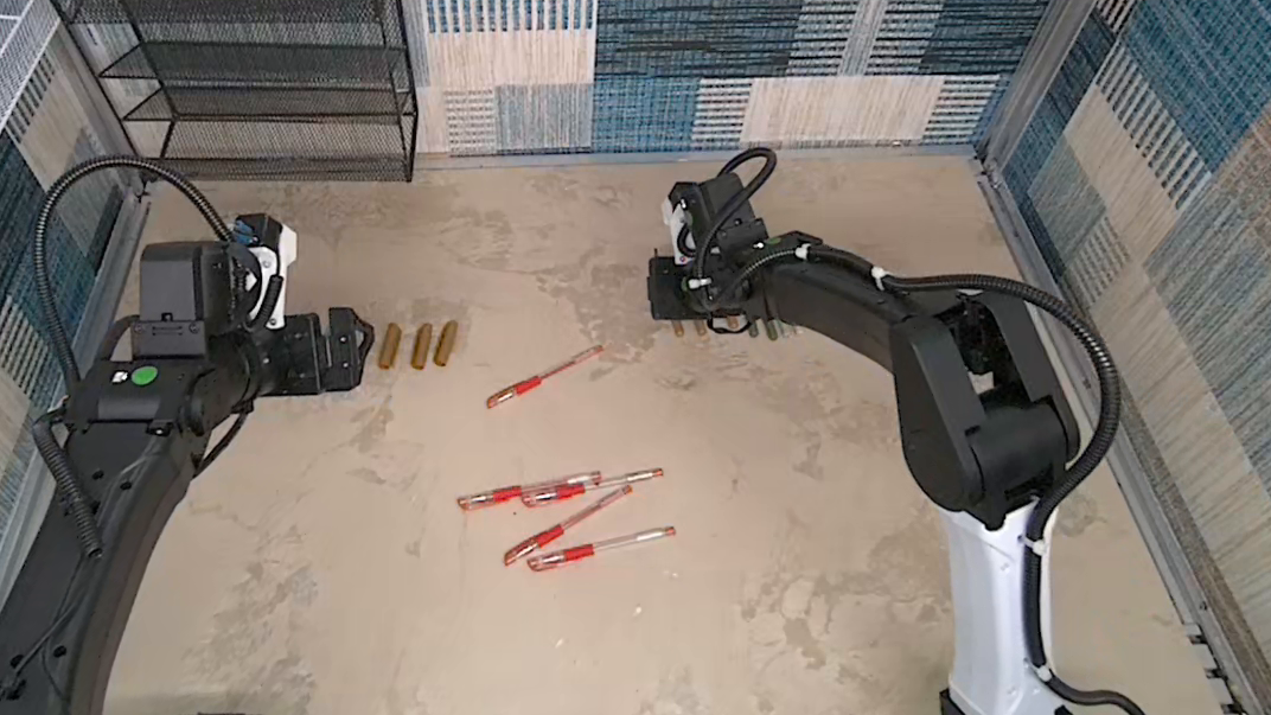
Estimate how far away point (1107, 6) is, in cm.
102.3
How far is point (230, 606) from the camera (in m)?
0.864
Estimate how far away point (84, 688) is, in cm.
43.7
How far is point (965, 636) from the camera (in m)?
0.650
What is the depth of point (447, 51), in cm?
113.8
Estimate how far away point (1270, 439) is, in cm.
81.1
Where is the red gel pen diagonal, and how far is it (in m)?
(549, 535), 0.902 m
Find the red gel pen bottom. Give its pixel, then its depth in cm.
(563, 554), 88.8 cm
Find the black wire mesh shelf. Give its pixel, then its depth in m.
(281, 40), 1.114 m
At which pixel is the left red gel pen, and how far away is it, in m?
(524, 497), 0.921 m
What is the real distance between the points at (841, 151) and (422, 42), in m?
0.601
